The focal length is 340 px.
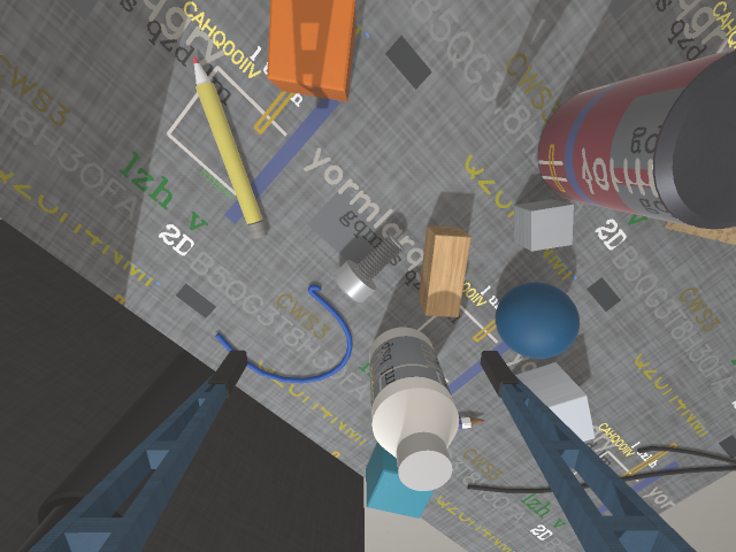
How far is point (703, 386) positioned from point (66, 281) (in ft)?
2.878

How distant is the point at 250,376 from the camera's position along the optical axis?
0.302 meters

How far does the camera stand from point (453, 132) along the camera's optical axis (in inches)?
9.40

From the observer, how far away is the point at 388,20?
21.6 cm

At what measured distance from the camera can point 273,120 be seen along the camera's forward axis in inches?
9.20

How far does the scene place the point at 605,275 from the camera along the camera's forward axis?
277 millimetres

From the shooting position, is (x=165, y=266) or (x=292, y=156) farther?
(x=165, y=266)

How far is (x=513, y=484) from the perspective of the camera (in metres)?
0.352

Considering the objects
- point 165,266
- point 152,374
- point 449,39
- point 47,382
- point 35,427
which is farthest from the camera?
point 152,374

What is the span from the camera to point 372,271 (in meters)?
0.250

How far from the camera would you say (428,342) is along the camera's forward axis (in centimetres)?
28.2

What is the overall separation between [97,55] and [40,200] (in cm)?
11.1

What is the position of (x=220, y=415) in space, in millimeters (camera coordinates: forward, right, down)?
(625, -270, 255)

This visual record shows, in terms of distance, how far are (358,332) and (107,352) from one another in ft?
1.622

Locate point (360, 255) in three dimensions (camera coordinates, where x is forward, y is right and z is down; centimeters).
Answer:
(26.7, -0.6, -1.6)

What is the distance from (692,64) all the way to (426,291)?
17.5 cm

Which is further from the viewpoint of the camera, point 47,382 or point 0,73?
point 47,382

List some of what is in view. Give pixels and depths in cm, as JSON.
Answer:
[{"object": "block", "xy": [443, 270], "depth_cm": 23.8}, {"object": "ball", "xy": [537, 320], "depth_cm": 23.1}, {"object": "marker", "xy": [229, 152], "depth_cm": 22.9}, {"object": "cube", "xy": [543, 224], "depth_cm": 23.3}, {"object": "bolt", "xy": [362, 274], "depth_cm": 24.9}, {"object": "bottle", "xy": [412, 407], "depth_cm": 20.7}]
